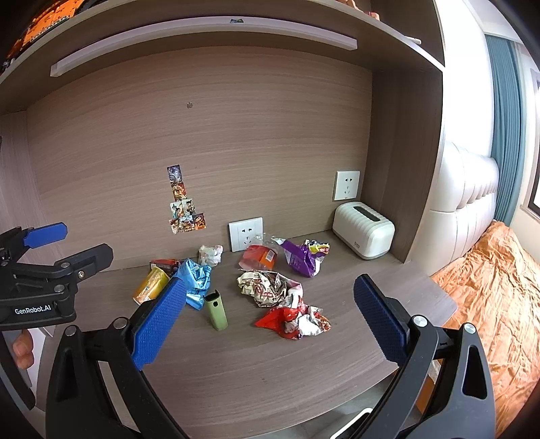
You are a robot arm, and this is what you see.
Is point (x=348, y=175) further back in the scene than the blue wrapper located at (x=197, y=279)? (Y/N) Y.
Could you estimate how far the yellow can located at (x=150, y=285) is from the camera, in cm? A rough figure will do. Depth: 37 centimeters.
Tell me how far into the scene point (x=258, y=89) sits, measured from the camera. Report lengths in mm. Close to 374 millimeters.
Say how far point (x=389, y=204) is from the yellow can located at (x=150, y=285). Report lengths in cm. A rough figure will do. About 62 centimeters, straight-line.
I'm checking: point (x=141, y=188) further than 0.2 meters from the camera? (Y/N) Y.
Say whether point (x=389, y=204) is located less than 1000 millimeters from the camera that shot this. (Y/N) Y.
